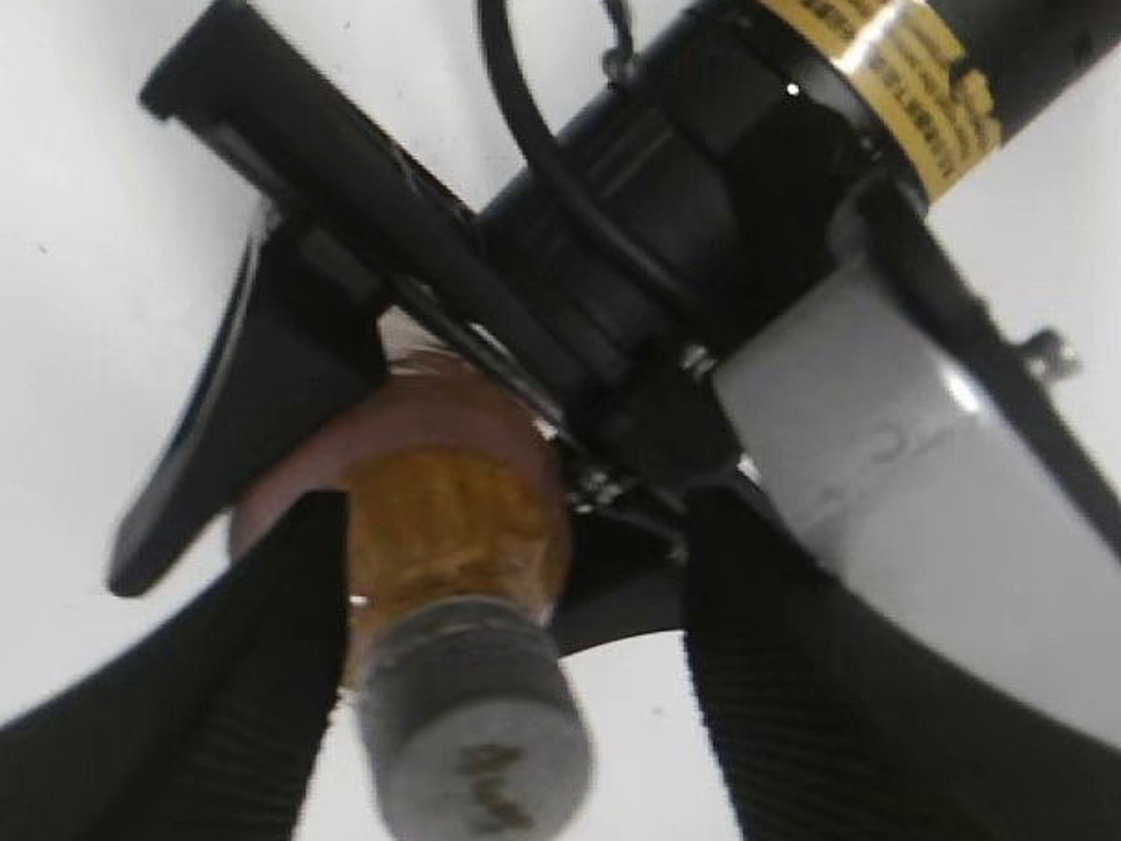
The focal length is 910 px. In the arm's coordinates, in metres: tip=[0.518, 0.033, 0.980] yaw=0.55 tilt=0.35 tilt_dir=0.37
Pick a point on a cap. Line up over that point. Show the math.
Cap: at (471, 740)
Going straight down, the gripper lands at: (480, 485)
Offset right in the picture ≈ -0.013 m
Offset up in the picture ≈ -0.010 m
Picture right, in the arm's axes = (cos(yaw), sin(yaw)) = (cos(0.55), sin(0.55)) = (0.853, 0.523)
Picture up, in the arm's axes = (-sin(yaw), cos(yaw)) = (-0.523, 0.853)
Move = offset right × picture right + offset up × picture up = -0.013 × (0.853, 0.523) + (-0.010) × (-0.523, 0.853) = (-0.006, -0.015) m
Target = tip + move = (0.518, 0.033) + (-0.006, -0.015) = (0.512, 0.018) m
Length of the move = √((-0.006)² + (-0.015)²) = 0.016 m
Already lined up (within 0.02 m)? 0.016 < 0.02, so yes
